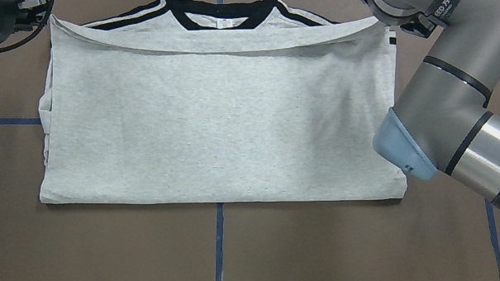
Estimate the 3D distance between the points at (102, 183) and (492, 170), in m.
0.525
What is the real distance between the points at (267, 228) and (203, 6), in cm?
40.3
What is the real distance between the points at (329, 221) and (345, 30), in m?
0.311
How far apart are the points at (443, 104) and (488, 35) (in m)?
0.075
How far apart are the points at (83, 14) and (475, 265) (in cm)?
73.5
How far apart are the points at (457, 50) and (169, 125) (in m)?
0.456
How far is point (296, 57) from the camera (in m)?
0.934
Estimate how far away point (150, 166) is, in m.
0.864
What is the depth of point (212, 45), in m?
0.933
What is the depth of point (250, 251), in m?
0.826
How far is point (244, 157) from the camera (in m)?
0.870
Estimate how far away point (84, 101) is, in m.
0.890
